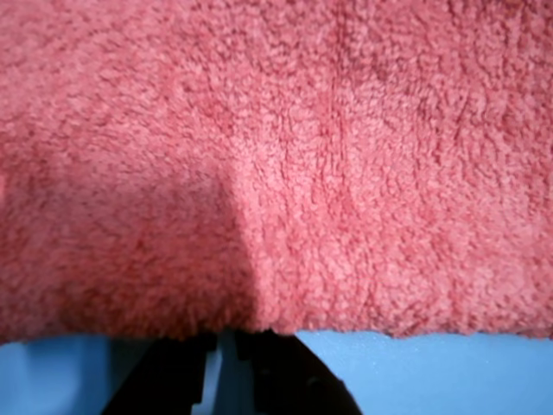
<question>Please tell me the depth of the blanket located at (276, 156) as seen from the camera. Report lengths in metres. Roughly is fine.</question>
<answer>around 0.10 m</answer>
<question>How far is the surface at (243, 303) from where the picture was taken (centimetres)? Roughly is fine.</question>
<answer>around 10 cm</answer>
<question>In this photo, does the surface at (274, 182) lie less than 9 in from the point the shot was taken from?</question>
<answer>yes</answer>
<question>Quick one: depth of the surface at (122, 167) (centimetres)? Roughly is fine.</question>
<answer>around 10 cm</answer>
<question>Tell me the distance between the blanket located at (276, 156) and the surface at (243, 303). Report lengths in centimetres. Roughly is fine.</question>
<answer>around 3 cm</answer>
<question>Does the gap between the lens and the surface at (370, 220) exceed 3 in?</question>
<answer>yes</answer>
